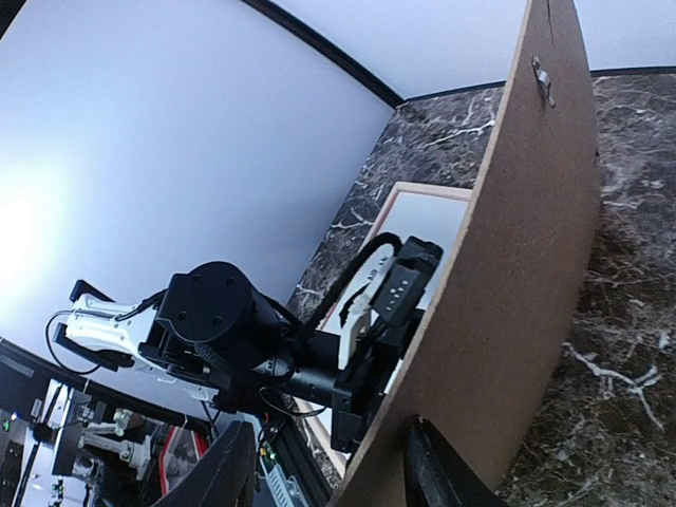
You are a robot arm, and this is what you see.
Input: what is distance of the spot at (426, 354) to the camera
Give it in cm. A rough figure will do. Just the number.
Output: 9
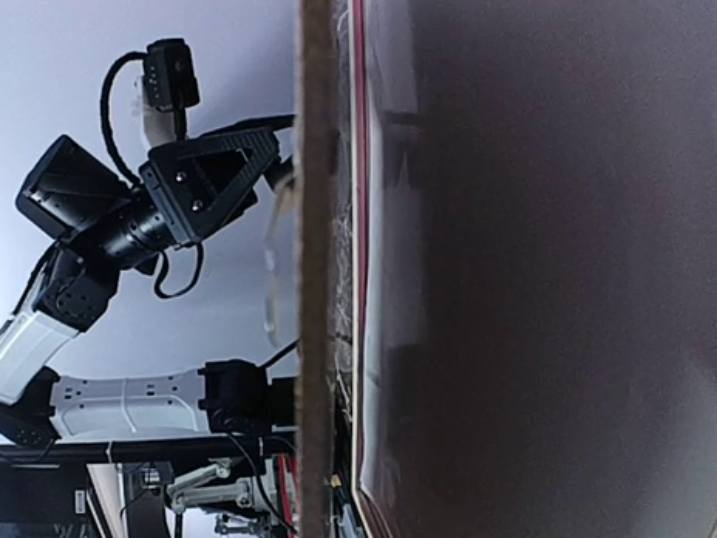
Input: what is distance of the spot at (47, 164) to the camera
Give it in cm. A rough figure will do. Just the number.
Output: 34
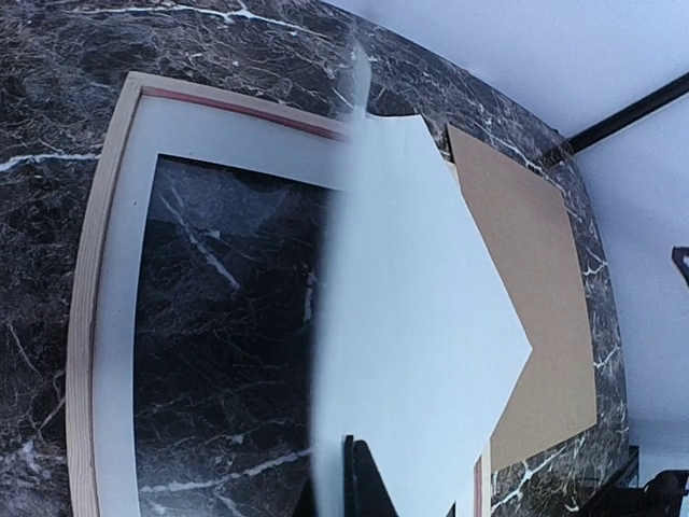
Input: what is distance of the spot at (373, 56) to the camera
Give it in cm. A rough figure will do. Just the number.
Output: 41
